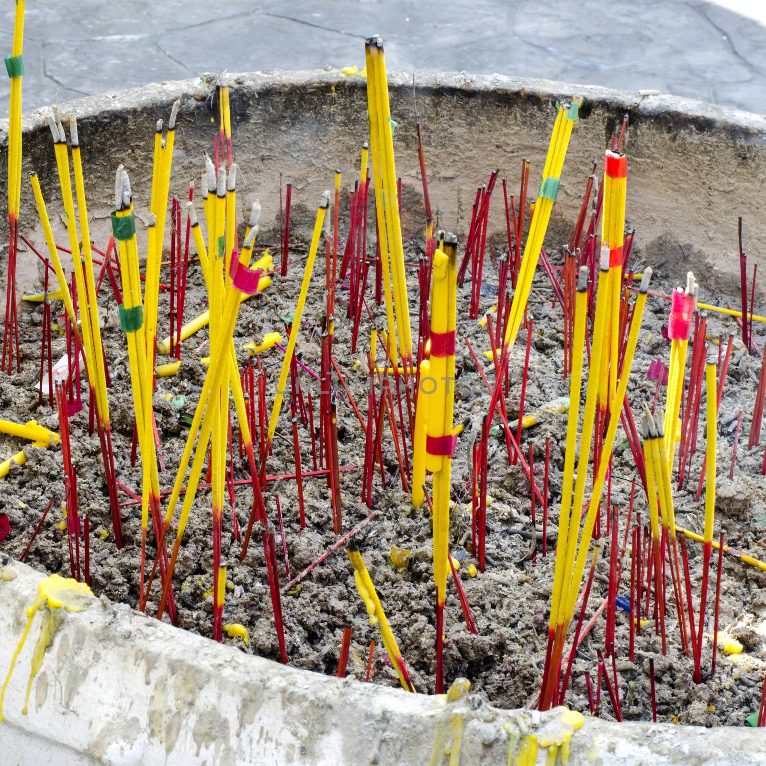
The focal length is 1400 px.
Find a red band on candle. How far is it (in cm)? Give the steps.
Location: (680, 316)
Edge pixels: (678, 339), (682, 293)
Span in the image = sqrt((682 - 678)**2 + (339 - 293)**2) = 46 px
Actual span ~ 2.8 cm
Depth = focal length * actual span / span in the image = 1400 * 2.8 / 46 = 85.2 cm
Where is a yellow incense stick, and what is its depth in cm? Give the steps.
Location: (440, 399)
Edge pixels: (440, 604), (446, 233)
Span in the image = sqrt((446 - 440)**2 + (604 - 233)**2) = 371 px
Actual span ~ 20.1 cm
Depth = focal length * actual span / span in the image = 1400 * 20.1 / 371 = 75.8 cm
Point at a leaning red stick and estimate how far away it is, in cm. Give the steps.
Location: (718, 604)
Edge pixels: (712, 676), (722, 532)
Span in the image = sqrt((722 - 712)**2 + (676 - 532)**2) = 144 px
Actual span ~ 8.6 cm
Depth = focal length * actual span / span in the image = 1400 * 8.6 / 144 = 83.6 cm
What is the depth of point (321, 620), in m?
0.903
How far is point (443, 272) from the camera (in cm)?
70.2
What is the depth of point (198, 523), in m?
0.976
